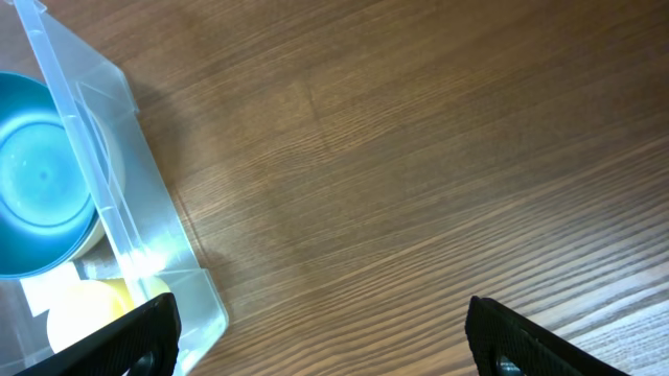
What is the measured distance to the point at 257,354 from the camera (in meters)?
0.36

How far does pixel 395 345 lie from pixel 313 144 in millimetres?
225

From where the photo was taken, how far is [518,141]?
34.6 cm

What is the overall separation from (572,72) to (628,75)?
2.07 inches

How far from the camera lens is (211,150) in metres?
0.38

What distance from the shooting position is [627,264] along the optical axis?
32.4 centimetres

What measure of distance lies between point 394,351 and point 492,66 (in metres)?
0.31

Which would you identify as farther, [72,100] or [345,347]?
[345,347]

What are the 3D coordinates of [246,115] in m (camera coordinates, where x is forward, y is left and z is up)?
(0.384, 0.097, 0.081)

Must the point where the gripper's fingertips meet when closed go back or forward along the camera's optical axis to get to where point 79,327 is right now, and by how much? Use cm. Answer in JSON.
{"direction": "forward", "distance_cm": 15.7}

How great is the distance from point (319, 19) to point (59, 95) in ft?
0.86

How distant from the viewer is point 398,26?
373mm

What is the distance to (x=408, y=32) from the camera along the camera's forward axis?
1.218 ft

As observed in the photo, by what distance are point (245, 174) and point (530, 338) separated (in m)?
0.34

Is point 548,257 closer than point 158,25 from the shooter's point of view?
Yes

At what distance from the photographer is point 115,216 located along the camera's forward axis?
0.25 meters

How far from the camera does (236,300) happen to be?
1.198ft

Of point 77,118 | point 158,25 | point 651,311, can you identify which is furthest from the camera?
point 158,25

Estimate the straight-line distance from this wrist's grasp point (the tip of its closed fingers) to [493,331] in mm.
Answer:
42

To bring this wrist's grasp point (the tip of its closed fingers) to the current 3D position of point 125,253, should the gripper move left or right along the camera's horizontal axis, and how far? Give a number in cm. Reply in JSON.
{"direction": "left", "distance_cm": 15.1}

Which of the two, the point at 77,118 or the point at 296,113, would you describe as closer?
the point at 77,118

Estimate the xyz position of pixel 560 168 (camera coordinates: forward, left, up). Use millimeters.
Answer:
(339, -231, 18)

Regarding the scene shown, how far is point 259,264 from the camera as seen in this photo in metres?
0.37

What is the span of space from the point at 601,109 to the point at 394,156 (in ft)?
0.70

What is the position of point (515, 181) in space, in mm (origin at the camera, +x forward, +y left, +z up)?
(343, -187, 6)

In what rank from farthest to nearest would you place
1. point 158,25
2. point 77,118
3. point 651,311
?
point 158,25
point 651,311
point 77,118

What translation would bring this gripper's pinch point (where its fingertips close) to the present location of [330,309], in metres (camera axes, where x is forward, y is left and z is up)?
(0.258, 0.000, -0.093)
